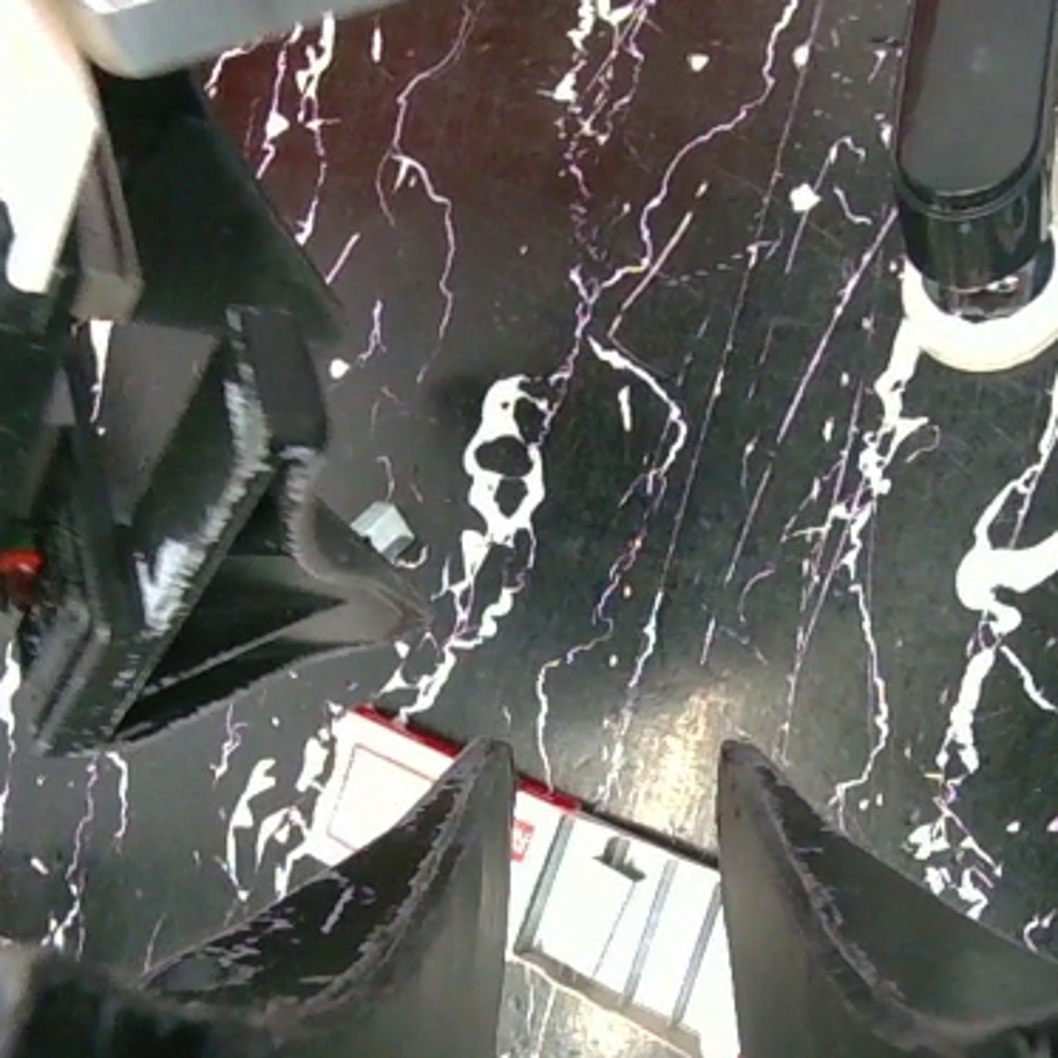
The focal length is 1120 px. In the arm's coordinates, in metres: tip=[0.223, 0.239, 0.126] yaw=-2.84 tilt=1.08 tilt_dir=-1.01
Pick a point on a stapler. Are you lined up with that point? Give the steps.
Stapler: pixel (1008, 12)
Going straight down, the gripper lands at: (838, 784)
Gap right in the image ~ 0.052 m
Gap up in the image ~ 0.131 m
Image right, in the arm's axes = (cos(yaw), sin(yaw)) = (cos(-2.84), sin(-2.84)) = (-0.955, -0.297)
Image up, in the arm's axes = (-sin(yaw), cos(yaw)) = (0.297, -0.955)
Move = gap right * image right + gap up * image up = 0.052 * (-0.955, -0.297) + 0.131 * (0.297, -0.955) = (-0.011, -0.141) m
Goal = tip + move = (0.223, 0.239) + (-0.011, -0.141) = (0.212, 0.098) m
Length of the move = sqrt((-0.011)**2 + (-0.141)**2) = 0.141 m
Lined up (within 0.02 m)? 0.141 >= 0.02, so no
